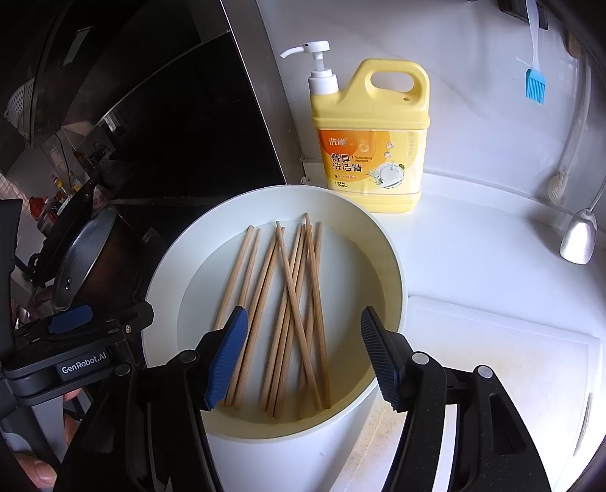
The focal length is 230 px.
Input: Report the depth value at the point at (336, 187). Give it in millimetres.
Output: around 315 millimetres
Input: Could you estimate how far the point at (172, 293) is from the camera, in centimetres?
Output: around 27.7 centimetres
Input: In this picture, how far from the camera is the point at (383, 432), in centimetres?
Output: around 16.8 centimetres
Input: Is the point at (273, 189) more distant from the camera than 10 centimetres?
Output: yes
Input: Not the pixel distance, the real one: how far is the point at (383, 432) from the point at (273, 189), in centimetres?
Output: around 30.7 centimetres
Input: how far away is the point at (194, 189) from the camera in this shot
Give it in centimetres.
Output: around 43.8 centimetres
